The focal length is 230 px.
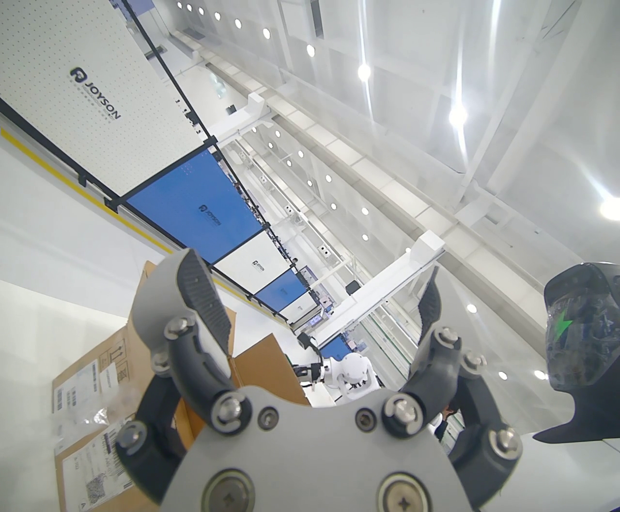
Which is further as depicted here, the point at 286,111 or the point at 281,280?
the point at 286,111

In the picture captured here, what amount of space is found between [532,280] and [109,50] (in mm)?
6452

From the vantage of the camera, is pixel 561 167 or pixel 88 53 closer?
pixel 88 53

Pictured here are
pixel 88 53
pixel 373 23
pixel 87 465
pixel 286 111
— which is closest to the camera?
pixel 87 465

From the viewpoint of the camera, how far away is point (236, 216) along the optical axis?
9.494 feet

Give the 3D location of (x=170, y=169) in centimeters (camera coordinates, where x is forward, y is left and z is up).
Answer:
(210.3, 136.0, 80.2)

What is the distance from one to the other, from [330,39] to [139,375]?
667.7cm

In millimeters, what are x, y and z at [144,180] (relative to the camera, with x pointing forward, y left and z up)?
(2044, 1575, 683)

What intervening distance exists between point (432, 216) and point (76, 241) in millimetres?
5794

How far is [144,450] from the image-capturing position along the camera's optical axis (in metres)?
0.06

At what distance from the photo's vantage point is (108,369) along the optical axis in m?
0.32

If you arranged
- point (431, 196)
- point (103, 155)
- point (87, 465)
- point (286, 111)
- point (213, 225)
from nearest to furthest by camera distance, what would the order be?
point (87, 465)
point (103, 155)
point (213, 225)
point (431, 196)
point (286, 111)

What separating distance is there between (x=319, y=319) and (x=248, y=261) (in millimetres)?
3213

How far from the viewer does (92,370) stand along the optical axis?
0.33m

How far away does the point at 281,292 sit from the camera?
469.9cm

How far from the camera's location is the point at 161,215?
2.37 m

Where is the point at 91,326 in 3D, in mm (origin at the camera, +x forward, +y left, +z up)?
(466, 481, -151)

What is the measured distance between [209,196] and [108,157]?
897mm

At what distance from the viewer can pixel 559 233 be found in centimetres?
372.0

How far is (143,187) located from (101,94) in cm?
78.2

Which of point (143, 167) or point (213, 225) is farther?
point (213, 225)

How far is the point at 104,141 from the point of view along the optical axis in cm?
169.6

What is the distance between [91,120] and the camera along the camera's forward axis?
1.56 metres
